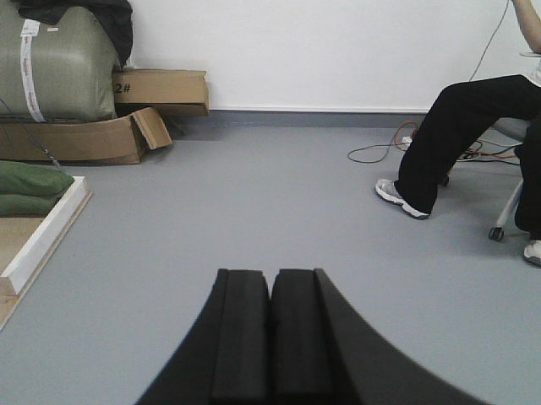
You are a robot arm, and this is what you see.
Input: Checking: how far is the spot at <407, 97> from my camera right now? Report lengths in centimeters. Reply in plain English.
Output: The spot at <407, 97> appears at a camera distance of 263.2 centimeters.
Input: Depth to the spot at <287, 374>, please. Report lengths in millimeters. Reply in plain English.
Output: The distance between the lens and the spot at <287, 374> is 90 millimeters.
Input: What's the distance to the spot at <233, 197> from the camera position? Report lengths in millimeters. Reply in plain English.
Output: The distance from the camera to the spot at <233, 197> is 1946 millimeters.
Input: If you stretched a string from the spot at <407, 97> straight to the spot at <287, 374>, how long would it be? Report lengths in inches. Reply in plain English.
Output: The real-world distance between the spot at <407, 97> and the spot at <287, 374> is approximately 108.3 inches.
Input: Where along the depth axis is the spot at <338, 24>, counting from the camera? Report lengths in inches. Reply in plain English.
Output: The camera sees the spot at <338, 24> at a depth of 93.9 inches.
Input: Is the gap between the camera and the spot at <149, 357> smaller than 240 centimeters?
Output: Yep
